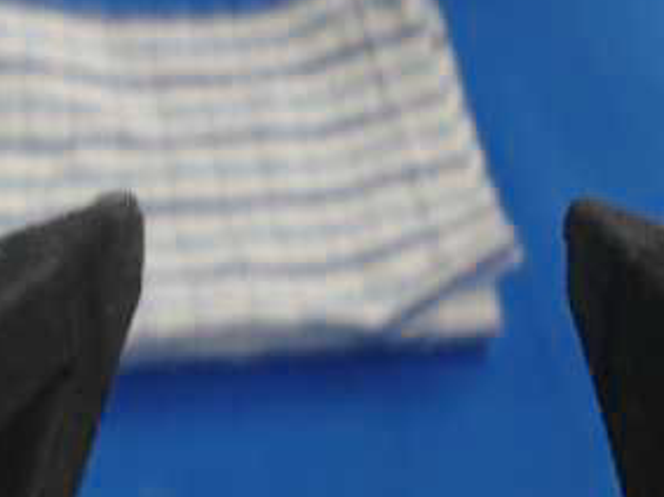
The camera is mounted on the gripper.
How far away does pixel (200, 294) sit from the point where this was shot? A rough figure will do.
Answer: Roughly 0.40 m from the viewpoint.
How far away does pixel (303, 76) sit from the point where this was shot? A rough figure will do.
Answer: Roughly 0.47 m from the viewpoint.
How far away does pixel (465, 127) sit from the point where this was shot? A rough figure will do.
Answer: Roughly 0.45 m from the viewpoint.
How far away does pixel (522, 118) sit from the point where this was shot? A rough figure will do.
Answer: Roughly 0.47 m from the viewpoint.
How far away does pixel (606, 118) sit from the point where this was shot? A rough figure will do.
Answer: Roughly 0.47 m from the viewpoint.
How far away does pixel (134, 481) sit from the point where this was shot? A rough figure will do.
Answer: Roughly 0.38 m from the viewpoint.
